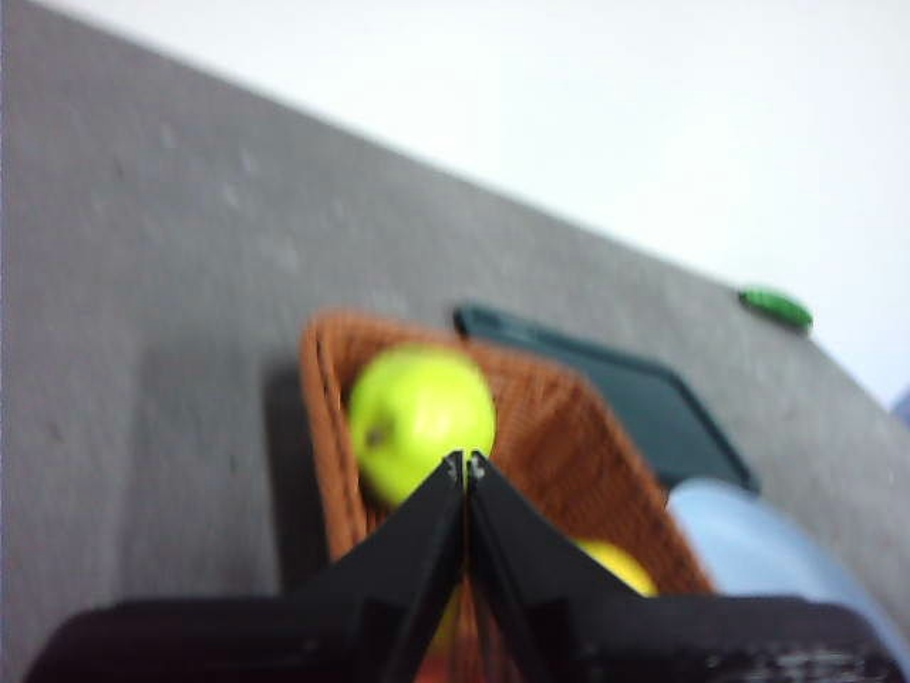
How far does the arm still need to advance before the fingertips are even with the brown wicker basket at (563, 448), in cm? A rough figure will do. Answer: About 23cm.
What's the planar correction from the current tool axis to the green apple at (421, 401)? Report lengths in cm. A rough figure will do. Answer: 2cm left, then 5cm down.
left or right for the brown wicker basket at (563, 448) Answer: Right for the brown wicker basket at (563, 448).
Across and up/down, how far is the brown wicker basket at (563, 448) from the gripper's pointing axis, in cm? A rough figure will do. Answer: 6cm right, then 13cm down.
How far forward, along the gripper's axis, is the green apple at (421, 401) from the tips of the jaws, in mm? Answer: 135mm forward.
